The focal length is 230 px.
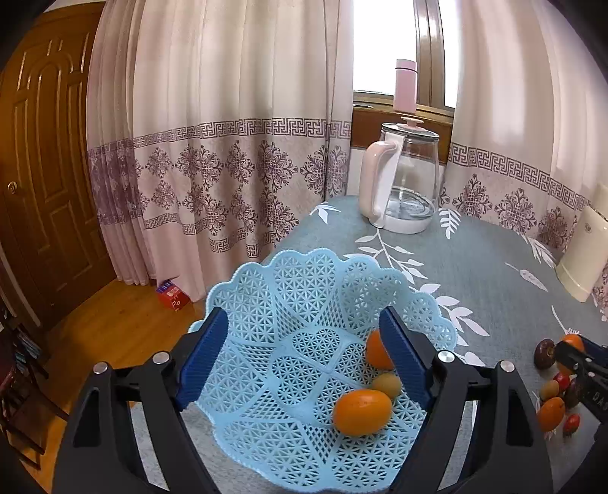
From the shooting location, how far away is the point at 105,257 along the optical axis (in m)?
1.21

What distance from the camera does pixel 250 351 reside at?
18.7 cm

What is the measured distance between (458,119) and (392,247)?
1.234 ft

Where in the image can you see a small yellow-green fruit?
[387, 384]

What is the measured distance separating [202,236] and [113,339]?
0.82 meters

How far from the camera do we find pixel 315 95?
50.3cm

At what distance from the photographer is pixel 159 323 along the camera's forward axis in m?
1.04

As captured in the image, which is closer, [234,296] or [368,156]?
[234,296]

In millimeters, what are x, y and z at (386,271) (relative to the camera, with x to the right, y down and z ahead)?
(88, 23, 232)

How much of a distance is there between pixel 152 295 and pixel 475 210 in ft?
5.29

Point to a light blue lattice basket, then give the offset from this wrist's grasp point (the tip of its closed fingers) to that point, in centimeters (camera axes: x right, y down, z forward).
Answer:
(304, 304), offset (0.3, 2.2, 10.4)

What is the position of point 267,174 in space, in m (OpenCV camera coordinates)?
(-0.105, -0.228, 0.687)

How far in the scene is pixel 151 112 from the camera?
739 millimetres

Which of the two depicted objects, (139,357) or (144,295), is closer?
(139,357)

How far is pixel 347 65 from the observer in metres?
0.47

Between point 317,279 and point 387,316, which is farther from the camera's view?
point 317,279

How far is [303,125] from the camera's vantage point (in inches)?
21.78

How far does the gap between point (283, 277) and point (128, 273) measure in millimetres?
1485

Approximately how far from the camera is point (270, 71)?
51.9 centimetres
